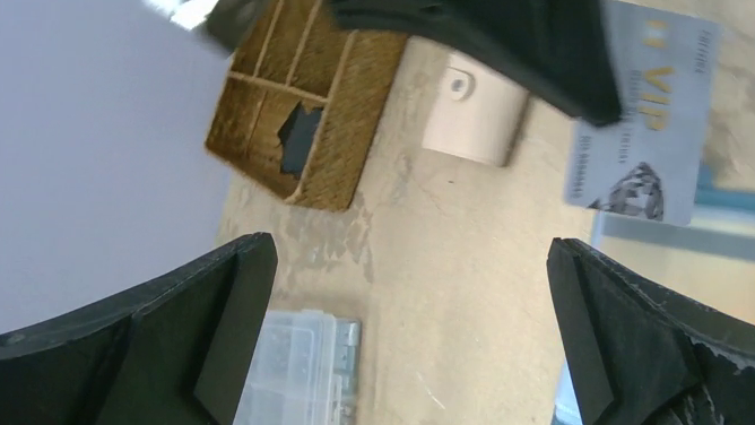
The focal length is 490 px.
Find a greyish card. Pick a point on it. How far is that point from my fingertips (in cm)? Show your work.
Where the fingertips would meet: pixel (410, 248), depth ≈ 14.8 cm
Greyish card: pixel (636, 158), depth ≈ 20.2 cm
Forward = object depth − fingertip depth = 20.2 − 14.8 = 5.4 cm
Right of the fingertips ≈ 9.1 cm
Down from the fingertips ≈ -2.8 cm
Straight-line distance = √(forward² + right² + down²) = √(5.4² + 9.1² + (-2.8)²) = 10.9 cm
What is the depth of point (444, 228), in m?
0.393
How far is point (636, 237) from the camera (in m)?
0.283
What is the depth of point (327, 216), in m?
0.502
